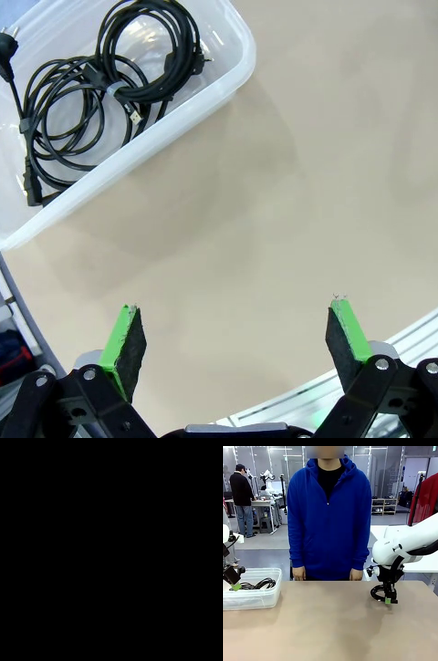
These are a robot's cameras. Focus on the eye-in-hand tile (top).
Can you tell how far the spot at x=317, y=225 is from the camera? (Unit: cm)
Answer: 36.7 cm.
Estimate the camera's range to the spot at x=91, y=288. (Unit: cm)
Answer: 39.5 cm.
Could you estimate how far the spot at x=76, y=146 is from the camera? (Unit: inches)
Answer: 14.6 in.
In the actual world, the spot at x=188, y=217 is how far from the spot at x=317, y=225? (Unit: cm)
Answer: 14.8 cm.
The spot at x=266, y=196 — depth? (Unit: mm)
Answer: 370 mm.
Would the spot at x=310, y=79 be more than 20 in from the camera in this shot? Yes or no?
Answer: No.
